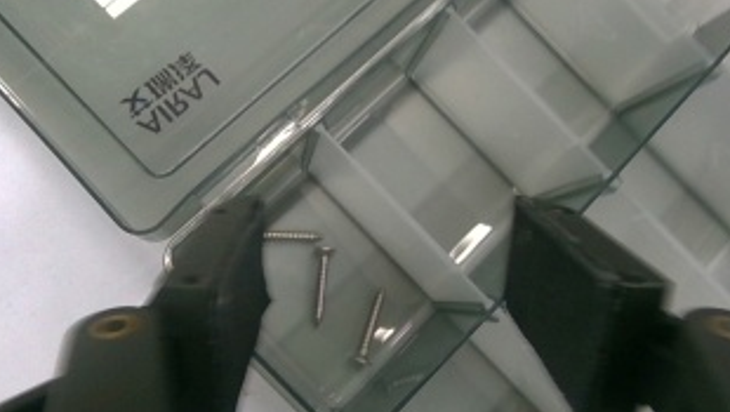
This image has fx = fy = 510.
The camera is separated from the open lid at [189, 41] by 16.5cm.
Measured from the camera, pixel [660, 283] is 7.1cm away.
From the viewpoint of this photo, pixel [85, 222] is 15.2cm away.
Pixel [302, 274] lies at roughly 16.1cm from the camera.
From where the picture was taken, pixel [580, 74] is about 19.0cm away.
